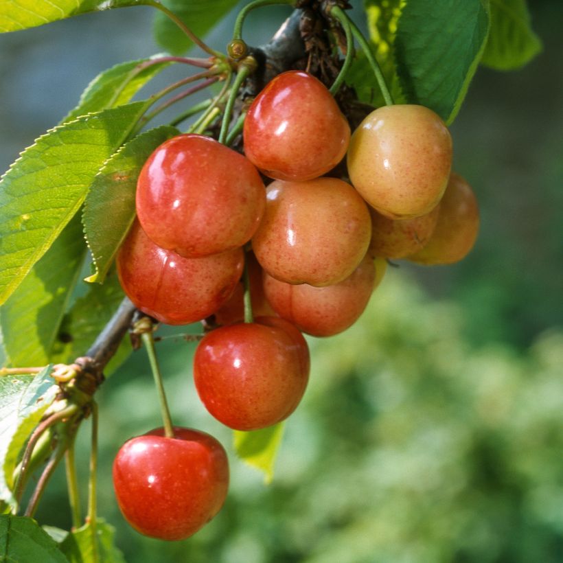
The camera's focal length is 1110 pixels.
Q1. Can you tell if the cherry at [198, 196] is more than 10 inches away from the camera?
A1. No.

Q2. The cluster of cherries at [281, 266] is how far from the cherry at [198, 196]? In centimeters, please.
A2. 2.0 centimeters.

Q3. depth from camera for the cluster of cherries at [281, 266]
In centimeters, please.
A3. 19.8 centimeters.

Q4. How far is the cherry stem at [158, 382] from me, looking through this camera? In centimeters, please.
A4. 22.2 centimeters.

